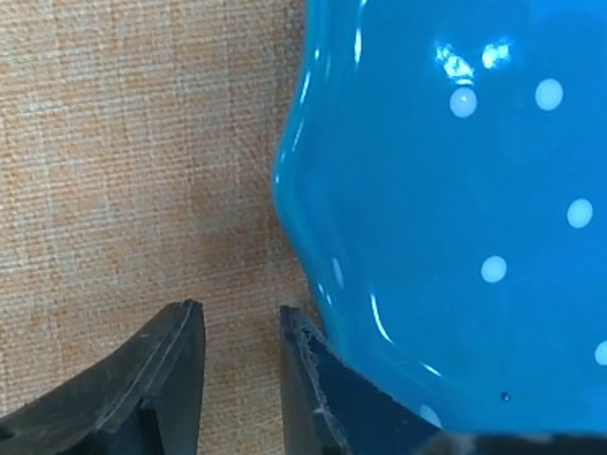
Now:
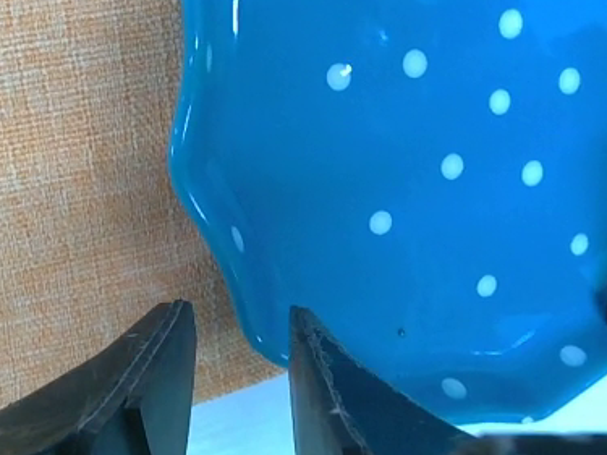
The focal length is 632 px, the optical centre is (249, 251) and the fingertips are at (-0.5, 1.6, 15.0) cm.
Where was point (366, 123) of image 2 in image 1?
[488, 154]
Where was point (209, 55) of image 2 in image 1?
[329, 65]
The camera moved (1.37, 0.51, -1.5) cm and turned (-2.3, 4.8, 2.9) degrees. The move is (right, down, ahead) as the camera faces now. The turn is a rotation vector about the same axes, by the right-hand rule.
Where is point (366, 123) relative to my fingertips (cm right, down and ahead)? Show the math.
Match in image 1: (488, 154)
Lens distortion: small
With the camera's turn undone = (488, 154) rotated by (2.3, -4.8, -2.9) degrees = (425, 120)
Shift in x = 425 - 366 = 59 px
Pixels from centre = 425 - 249 = 176 px
Depth = (focal length * move right - pixels from centre * move ahead) / shift = (632 * 1.37 - 176 * (-1.5)) / 59 = (865.84 - (-264)) / 59 = 1129.84 / 59 = 19.1 cm
Right of the camera = (x - centre x) * depth / focal length = (366 - 249) * 19.1 / 632 = 3.5 cm
Down from the camera = (y - centre y) * depth / focal length = (123 - 251) * 19.1 / 632 = -3.9 cm
Offset = (right, down, depth) - fingertips = (3.5, -3.9, 19.1) - (-0.5, 1.6, 15.0) = (4.0, -5.5, 4.1) cm
Between the fingers? no
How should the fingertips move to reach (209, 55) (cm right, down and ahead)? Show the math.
Match in image 1: (329, 65)
Lens distortion: small
With the camera's turn undone = (329, 65) rotated by (2.3, -4.8, -2.9) degrees = (266, 36)
Shift in x = 266 - 209 = 57 px
Pixels from centre = 266 - 249 = 17 px
Depth = (focal length * move right - pixels from centre * move ahead) / shift = (632 * 1.37 - 17 * (-1.5)) / 57 = (865.84 - (-25.5)) / 57 = 891.34 / 57 = 15.6 cm
Right of the camera = (x - centre x) * depth / focal length = (209 - 249) * 15.6 / 632 = -1.0 cm
Down from the camera = (y - centre y) * depth / focal length = (55 - 251) * 15.6 / 632 = -4.8 cm
Offset = (right, down, depth) - fingertips = (-1.0, -4.8, 15.6) - (-0.5, 1.6, 15.0) = (-0.5, -6.4, 0.6) cm
Between the fingers? no
